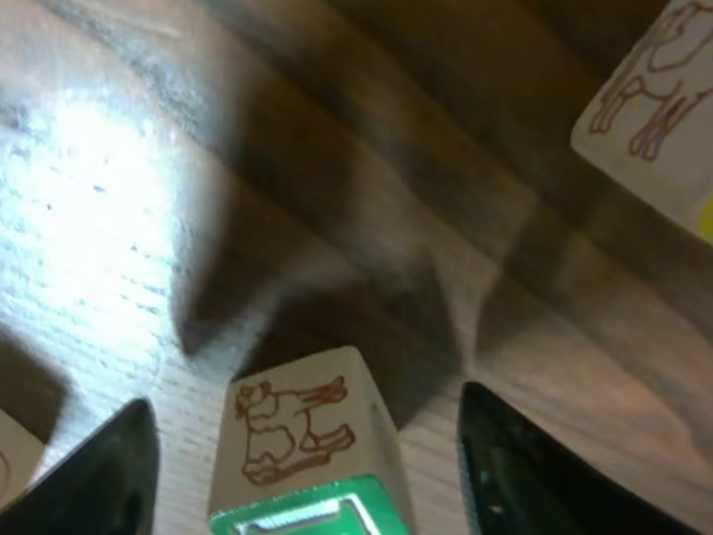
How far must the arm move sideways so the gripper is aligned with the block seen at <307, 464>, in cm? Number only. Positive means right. 0.3
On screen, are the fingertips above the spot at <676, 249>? No.
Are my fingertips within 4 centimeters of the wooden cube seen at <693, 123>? No.
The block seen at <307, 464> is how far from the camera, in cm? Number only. 9.0
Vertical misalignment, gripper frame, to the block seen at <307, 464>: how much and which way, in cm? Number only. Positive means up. -0.1
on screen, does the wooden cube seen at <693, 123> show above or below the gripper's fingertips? Above.
